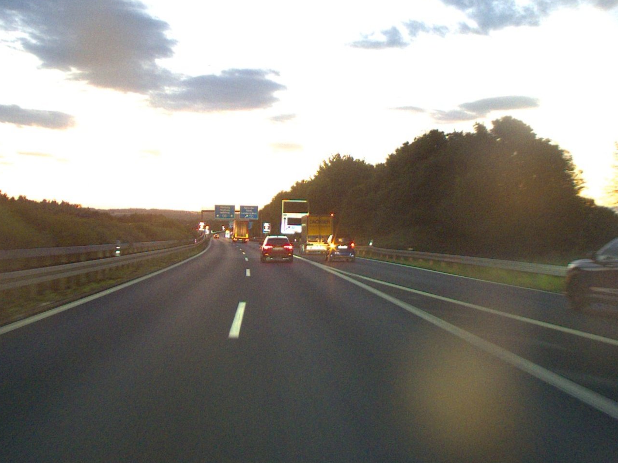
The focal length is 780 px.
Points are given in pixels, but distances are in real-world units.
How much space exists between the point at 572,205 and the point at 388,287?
51.5 metres

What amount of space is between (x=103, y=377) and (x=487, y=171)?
228 feet

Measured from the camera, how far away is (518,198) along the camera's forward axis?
74041mm

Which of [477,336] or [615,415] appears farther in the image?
[477,336]

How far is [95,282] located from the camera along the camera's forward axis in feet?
81.7

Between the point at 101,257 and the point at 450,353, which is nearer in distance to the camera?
the point at 450,353

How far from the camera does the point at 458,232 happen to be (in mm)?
71690

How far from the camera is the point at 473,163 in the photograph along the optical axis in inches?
3008

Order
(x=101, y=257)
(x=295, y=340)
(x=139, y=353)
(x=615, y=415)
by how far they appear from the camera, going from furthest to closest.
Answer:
(x=101, y=257), (x=295, y=340), (x=139, y=353), (x=615, y=415)

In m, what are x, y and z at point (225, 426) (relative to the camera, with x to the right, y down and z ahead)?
(-0.68, 1.52, 6.34)

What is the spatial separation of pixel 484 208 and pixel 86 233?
54487 millimetres

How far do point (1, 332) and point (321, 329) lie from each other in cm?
508

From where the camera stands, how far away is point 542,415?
6.81m

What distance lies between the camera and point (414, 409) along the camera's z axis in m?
7.09

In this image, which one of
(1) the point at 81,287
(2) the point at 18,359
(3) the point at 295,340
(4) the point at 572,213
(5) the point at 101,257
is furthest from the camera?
(4) the point at 572,213

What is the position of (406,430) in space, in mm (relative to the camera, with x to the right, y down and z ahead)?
(765, 1505, 6243)

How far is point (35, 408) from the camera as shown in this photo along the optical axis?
6.87 metres

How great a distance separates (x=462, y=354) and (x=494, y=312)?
6028mm

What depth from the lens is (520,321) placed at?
563 inches

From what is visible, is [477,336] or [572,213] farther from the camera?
[572,213]

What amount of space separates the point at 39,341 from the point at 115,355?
1935 mm

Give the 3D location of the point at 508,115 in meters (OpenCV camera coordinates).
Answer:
(20.10, -11.22, 80.35)

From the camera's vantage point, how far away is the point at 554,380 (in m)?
8.57
